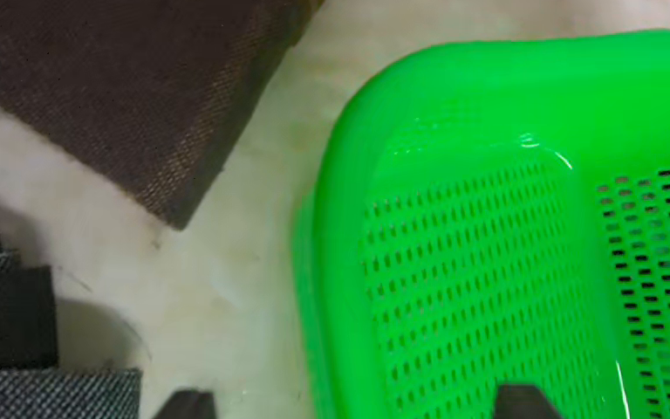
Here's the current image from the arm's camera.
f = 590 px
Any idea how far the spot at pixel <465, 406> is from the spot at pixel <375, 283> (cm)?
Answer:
7.8
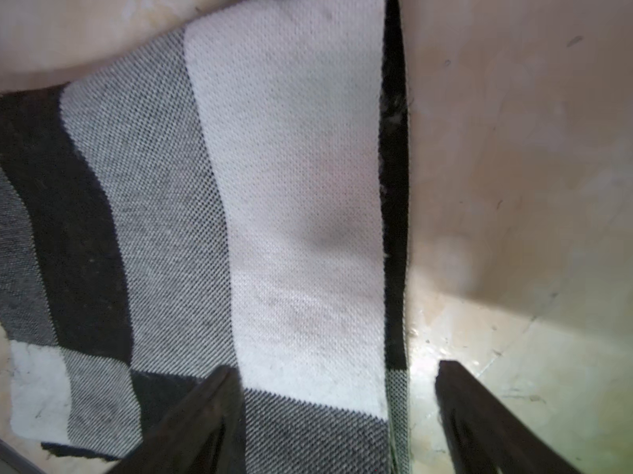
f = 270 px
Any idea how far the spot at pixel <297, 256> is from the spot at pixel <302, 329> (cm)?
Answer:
3.5
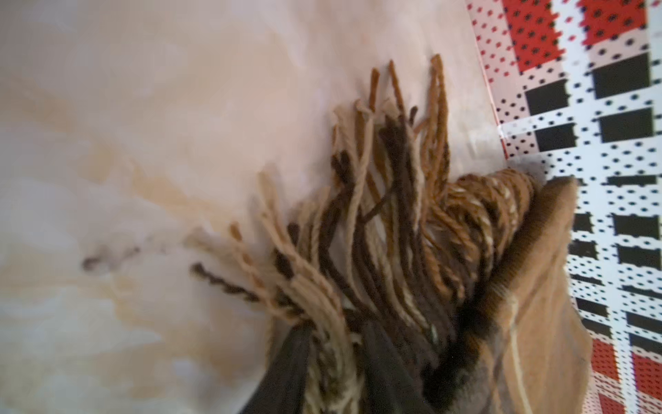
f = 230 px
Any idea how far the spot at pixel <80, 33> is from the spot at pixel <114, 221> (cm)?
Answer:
4.8
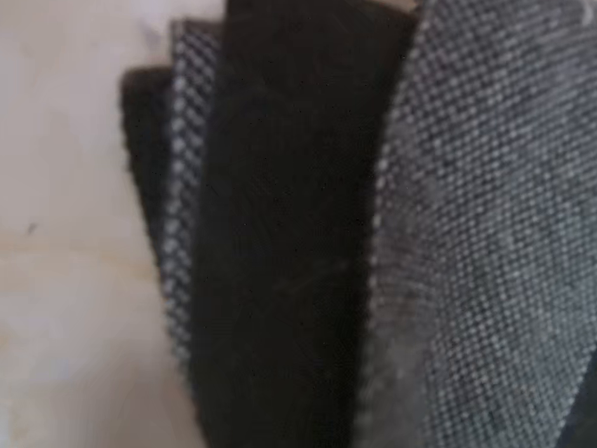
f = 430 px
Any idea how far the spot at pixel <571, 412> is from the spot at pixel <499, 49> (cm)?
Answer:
7.9
